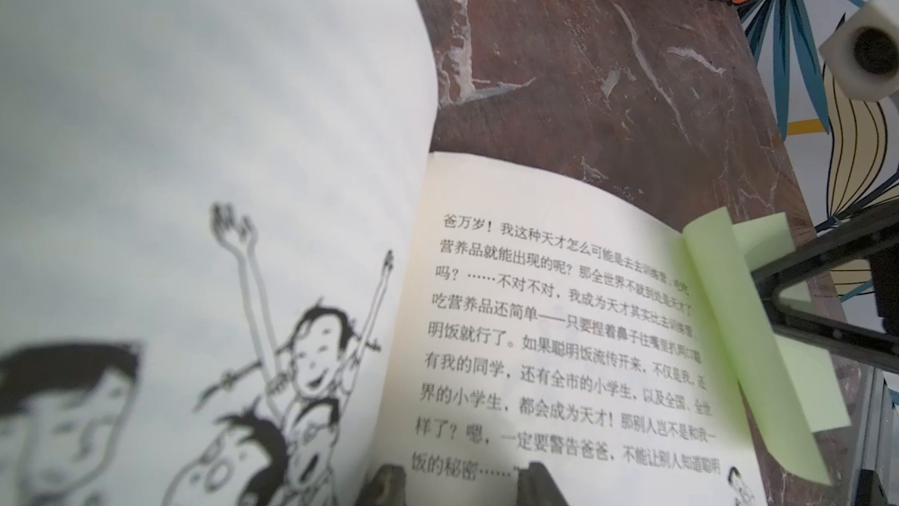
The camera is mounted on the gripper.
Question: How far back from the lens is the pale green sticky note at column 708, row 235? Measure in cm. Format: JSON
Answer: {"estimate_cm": 15.7}

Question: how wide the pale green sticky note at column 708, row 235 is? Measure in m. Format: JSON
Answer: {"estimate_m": 0.018}

